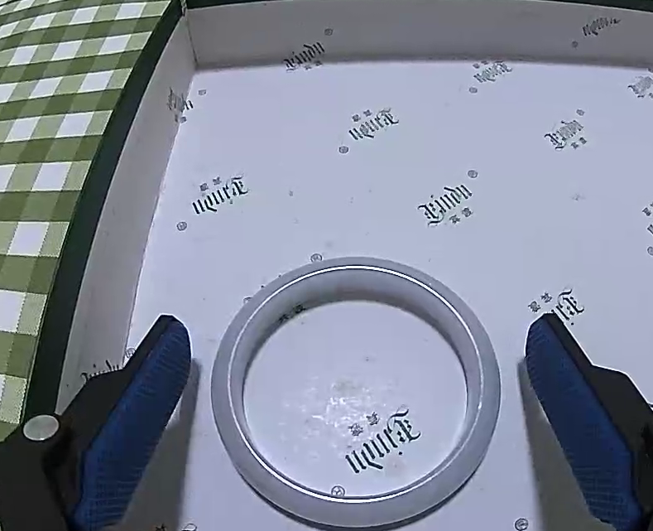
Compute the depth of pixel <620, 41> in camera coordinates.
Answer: Measured from the camera, pixel <620, 41> is 18.1 cm away.
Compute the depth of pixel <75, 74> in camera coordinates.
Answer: Measured from the camera, pixel <75, 74> is 20.6 cm away.
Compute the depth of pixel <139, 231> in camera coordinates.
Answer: Measured from the camera, pixel <139, 231> is 14.7 cm away.
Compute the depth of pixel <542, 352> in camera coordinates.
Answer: Measured from the camera, pixel <542, 352> is 10.5 cm away.
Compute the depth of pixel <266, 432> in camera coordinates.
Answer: Measured from the camera, pixel <266, 432> is 12.0 cm away.
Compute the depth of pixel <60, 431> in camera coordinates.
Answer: Measured from the camera, pixel <60, 431> is 7.5 cm away.
